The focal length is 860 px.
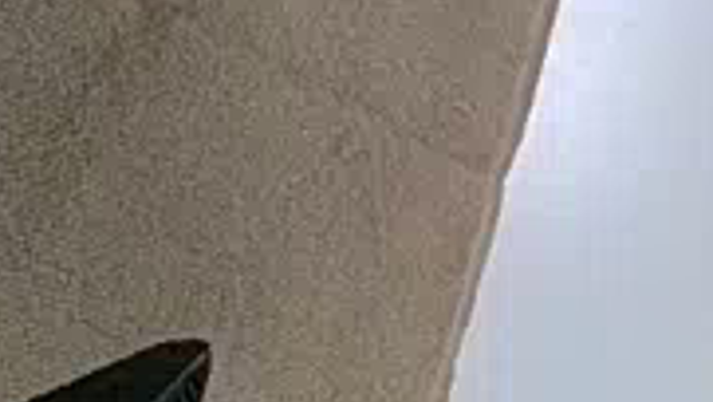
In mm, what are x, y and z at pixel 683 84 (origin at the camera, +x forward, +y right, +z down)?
(464, 187, -66)

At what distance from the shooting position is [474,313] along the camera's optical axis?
0.367 metres

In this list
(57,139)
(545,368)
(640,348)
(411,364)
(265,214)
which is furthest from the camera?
(640,348)

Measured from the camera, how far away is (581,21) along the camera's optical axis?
0.418m

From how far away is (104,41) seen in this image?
0.286m

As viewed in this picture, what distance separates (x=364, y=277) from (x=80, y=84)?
121mm

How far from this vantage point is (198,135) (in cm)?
30.4

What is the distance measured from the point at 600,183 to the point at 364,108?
14.4cm

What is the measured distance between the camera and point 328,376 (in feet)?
1.073

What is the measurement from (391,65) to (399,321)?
0.336ft

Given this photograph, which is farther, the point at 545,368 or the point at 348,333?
the point at 545,368

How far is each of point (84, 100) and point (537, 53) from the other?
20.6 cm

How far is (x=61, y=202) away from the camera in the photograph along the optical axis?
10.98 inches

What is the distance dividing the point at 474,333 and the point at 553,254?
6.0 cm

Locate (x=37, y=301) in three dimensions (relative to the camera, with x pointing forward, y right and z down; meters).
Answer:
(0.275, -0.090, 0.028)

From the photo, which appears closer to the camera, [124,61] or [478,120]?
[124,61]

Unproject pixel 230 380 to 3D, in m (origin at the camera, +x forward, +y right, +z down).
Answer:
(0.306, -0.040, 0.059)

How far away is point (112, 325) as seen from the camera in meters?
0.286

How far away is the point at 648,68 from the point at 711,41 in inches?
2.73

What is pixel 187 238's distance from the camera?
0.300m

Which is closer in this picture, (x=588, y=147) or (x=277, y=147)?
(x=277, y=147)

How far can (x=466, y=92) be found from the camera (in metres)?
0.371

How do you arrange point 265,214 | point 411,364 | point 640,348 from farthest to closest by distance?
point 640,348 > point 411,364 > point 265,214
